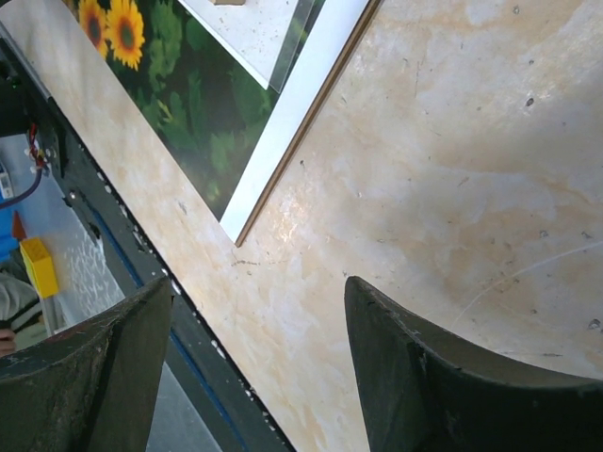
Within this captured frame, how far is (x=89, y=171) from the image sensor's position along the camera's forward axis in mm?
401

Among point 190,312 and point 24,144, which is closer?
point 190,312

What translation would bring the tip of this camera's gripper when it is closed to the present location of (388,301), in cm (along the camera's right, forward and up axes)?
(4.1, -2.9, 0.0)

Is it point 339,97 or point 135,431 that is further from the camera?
point 339,97

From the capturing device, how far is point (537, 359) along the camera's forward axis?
138 mm

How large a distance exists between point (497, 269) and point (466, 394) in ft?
0.279

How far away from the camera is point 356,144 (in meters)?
0.160

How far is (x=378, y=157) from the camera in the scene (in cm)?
15.5

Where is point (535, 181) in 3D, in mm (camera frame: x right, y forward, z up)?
(66, 121, 13)

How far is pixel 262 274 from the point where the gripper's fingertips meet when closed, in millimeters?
90

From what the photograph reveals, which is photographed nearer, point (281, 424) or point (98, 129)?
point (281, 424)

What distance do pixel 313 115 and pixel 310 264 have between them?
0.073 metres

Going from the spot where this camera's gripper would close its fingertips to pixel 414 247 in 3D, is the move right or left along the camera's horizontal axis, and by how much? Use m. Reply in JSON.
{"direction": "right", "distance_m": 0.058}

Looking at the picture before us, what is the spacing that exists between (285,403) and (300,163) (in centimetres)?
17.0

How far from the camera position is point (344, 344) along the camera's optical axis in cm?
20.6

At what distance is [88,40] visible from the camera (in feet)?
0.992

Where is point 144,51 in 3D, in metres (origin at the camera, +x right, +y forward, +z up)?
(-0.097, 0.244, 0.108)

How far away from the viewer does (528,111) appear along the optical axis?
0.381ft

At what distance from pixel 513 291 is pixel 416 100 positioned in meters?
0.069

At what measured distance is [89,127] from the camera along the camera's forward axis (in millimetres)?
366

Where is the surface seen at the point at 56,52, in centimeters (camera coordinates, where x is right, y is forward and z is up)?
(-22.9, 36.1, 16.3)

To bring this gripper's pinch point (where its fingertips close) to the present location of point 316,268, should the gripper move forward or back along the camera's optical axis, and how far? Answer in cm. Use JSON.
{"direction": "forward", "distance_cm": 5.4}

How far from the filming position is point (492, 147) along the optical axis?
12.6 centimetres

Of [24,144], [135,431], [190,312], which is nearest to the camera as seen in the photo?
[135,431]

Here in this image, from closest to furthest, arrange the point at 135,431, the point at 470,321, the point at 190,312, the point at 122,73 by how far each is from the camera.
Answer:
the point at 135,431, the point at 470,321, the point at 122,73, the point at 190,312

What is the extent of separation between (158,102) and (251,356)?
18.2cm

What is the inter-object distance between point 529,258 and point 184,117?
0.190m
